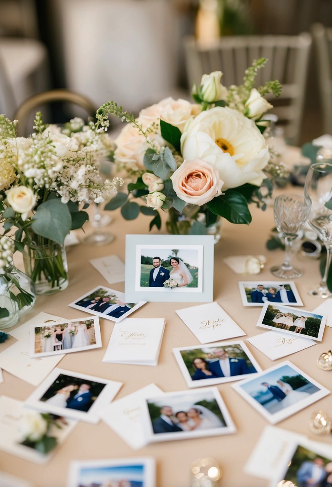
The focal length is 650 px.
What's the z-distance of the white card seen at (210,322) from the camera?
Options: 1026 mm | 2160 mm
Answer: 1026 mm
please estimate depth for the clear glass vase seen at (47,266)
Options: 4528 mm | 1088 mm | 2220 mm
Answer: 1088 mm
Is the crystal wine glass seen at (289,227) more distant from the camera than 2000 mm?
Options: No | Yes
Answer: No
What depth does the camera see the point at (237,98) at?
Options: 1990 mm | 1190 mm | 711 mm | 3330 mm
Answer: 1190 mm
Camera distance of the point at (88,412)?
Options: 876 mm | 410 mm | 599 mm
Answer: 876 mm
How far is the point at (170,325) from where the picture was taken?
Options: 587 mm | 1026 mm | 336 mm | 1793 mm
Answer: 1026 mm
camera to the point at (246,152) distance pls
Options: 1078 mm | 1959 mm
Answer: 1078 mm
